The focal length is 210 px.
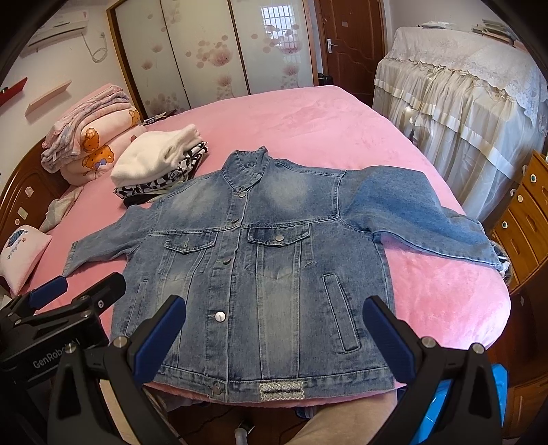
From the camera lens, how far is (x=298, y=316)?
298 millimetres

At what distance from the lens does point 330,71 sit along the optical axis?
80.95 inches

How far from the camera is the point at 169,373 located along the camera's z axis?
10.38 inches

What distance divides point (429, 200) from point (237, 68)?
221.7 centimetres

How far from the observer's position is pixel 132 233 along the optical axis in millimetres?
472

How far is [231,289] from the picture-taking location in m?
0.338

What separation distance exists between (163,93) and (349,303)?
269.0 cm

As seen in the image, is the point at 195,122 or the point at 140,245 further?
the point at 195,122

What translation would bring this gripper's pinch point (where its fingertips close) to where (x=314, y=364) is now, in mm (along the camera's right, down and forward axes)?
(57, 149, 129)

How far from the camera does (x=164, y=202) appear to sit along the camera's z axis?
0.547 meters

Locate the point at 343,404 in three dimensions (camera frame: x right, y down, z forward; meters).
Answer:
(0.114, 0.280, 0.250)

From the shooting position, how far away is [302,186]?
490mm

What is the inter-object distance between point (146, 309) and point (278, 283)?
0.263 m

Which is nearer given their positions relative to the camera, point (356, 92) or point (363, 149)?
point (363, 149)

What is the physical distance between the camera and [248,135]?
766mm

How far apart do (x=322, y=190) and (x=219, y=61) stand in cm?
211.9

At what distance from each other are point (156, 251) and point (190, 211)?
133mm

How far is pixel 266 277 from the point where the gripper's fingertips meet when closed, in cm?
21.4

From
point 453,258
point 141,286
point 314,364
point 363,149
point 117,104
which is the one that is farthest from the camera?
point 117,104

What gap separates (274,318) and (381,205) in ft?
1.036

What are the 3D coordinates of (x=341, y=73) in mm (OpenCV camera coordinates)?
(895, -2172, 2061)

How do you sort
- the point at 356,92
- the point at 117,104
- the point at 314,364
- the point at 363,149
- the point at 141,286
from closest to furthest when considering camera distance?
the point at 314,364 < the point at 141,286 < the point at 363,149 < the point at 117,104 < the point at 356,92

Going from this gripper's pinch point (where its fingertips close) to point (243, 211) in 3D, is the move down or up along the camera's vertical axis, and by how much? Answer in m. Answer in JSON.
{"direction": "up", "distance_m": 0.093}

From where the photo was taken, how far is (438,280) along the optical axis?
11.05 inches

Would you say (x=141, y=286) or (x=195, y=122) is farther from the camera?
(x=195, y=122)

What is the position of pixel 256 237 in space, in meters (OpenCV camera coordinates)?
(-0.036, 0.004, 0.410)

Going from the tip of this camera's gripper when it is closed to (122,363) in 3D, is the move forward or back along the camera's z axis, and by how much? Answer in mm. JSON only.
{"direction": "back", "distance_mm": 77}
